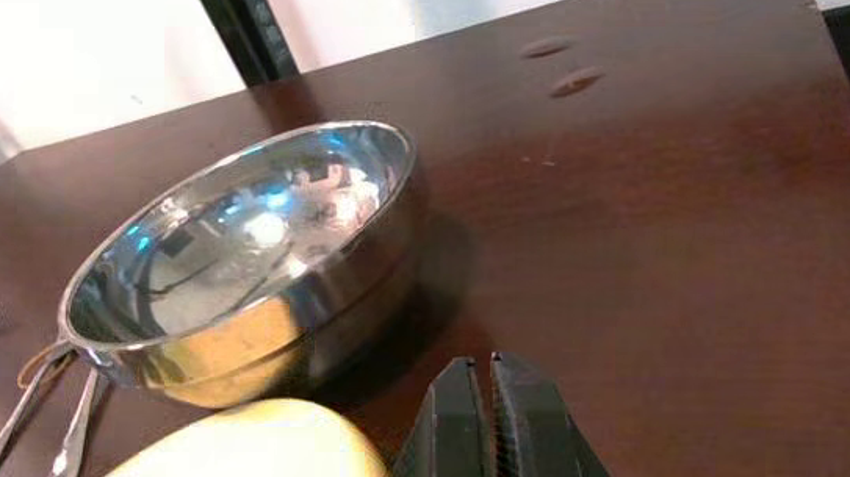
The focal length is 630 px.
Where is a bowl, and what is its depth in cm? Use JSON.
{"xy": [243, 285], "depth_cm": 31.8}
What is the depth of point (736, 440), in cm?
19.9
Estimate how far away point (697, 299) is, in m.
0.251
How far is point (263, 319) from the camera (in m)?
0.224
